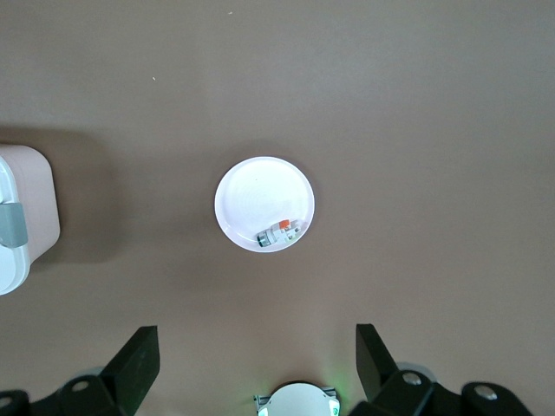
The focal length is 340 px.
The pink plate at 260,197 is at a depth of 630 mm.
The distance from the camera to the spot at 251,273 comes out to 678 mm.
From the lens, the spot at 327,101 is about 589 mm away.
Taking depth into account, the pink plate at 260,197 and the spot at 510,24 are 520 mm apart.
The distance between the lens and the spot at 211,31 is 552 mm.
